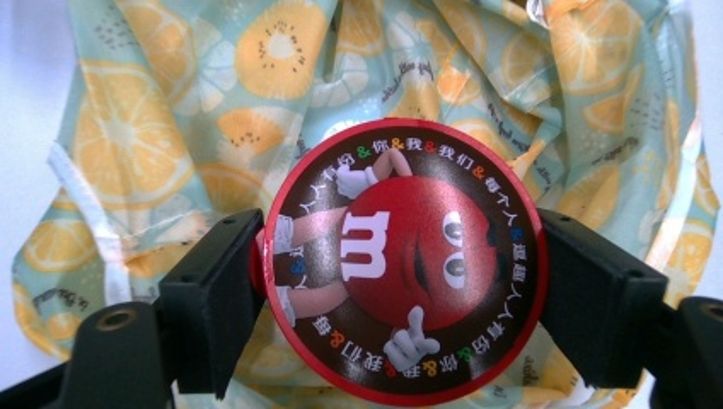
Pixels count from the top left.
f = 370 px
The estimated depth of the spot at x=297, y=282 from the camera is 82 mm.
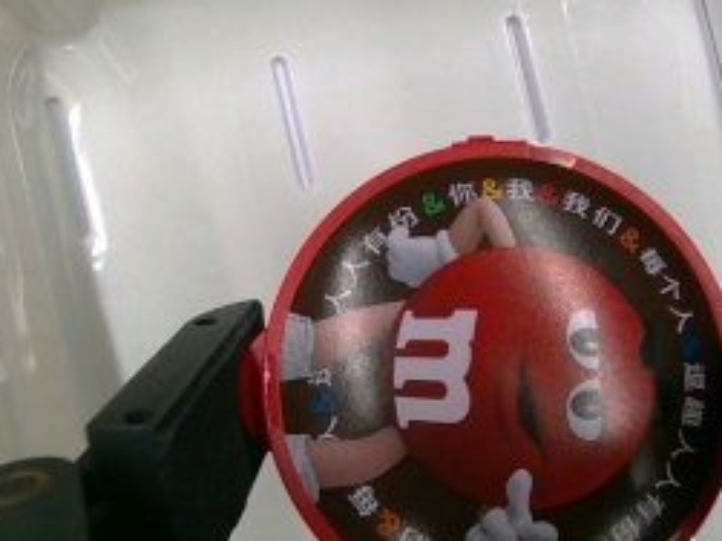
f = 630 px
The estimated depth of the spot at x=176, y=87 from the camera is 167 mm.
